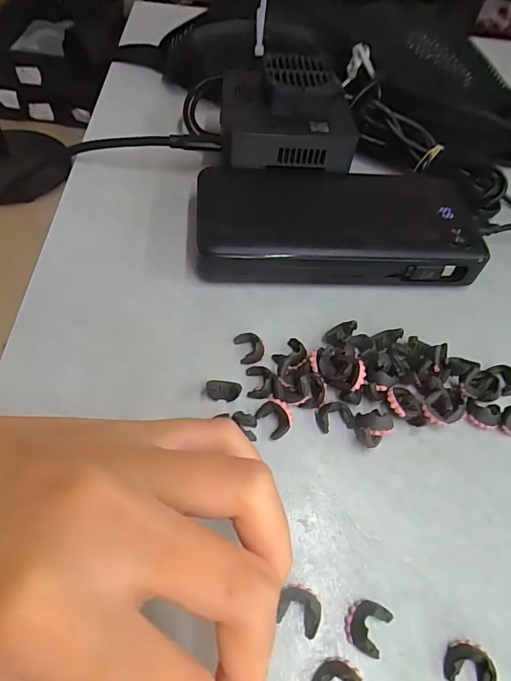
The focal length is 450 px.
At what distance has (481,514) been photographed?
185mm

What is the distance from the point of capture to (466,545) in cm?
17.7

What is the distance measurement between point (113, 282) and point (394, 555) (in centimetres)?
18.1

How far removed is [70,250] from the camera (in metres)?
0.243

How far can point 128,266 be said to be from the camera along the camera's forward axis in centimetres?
24.5

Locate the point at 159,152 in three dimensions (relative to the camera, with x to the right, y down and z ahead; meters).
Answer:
(-0.060, -0.117, 0.281)

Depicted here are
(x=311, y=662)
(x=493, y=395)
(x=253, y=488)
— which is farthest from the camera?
(x=493, y=395)

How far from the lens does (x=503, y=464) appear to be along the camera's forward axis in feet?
0.650

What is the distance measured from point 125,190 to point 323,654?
0.261m

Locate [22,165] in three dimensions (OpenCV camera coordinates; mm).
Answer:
(-756, -567, 1463)

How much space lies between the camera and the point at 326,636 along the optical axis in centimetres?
15.5

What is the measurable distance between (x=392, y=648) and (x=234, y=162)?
9.44 inches

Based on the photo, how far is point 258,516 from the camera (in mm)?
114

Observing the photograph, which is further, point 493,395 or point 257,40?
point 257,40

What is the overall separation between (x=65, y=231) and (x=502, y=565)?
0.847 ft

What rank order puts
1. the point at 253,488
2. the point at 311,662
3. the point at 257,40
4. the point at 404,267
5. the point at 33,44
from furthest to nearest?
the point at 33,44
the point at 257,40
the point at 404,267
the point at 311,662
the point at 253,488

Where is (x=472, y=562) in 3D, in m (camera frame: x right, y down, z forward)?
(0.084, 0.086, 0.174)

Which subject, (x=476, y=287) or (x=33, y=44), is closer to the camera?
(x=476, y=287)

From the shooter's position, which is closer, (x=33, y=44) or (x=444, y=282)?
(x=444, y=282)

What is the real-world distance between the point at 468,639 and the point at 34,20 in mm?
2316

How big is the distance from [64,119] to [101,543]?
6.197 feet

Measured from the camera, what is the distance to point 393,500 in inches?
7.27

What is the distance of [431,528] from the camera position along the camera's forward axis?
0.180 metres
